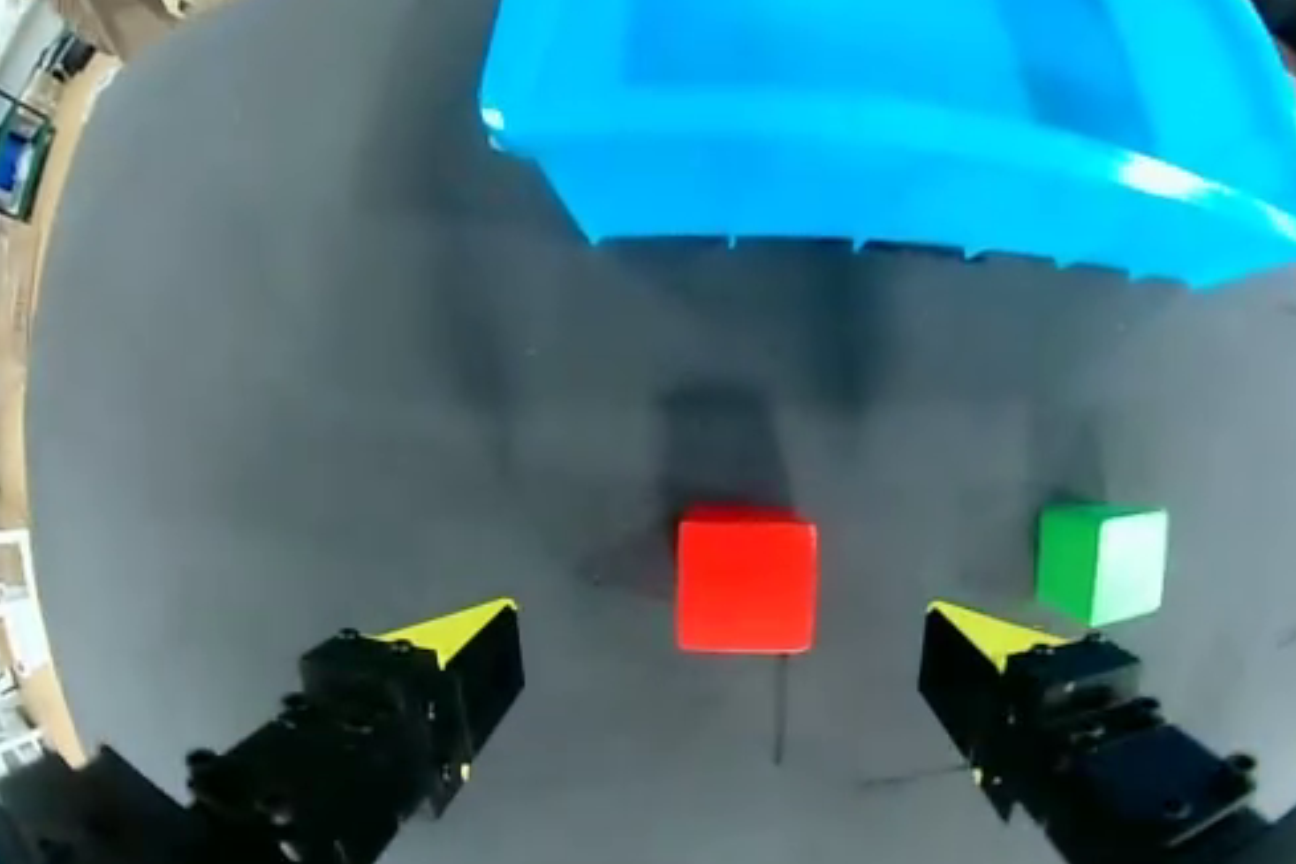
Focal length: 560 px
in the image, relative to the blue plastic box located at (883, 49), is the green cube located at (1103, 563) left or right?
Right.
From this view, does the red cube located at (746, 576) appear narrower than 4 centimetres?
Yes.
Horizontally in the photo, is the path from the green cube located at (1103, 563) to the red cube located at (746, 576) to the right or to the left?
Left.
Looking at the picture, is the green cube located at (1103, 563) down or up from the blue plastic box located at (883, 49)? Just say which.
Down.
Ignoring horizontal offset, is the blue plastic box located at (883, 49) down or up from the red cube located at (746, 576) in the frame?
Up.
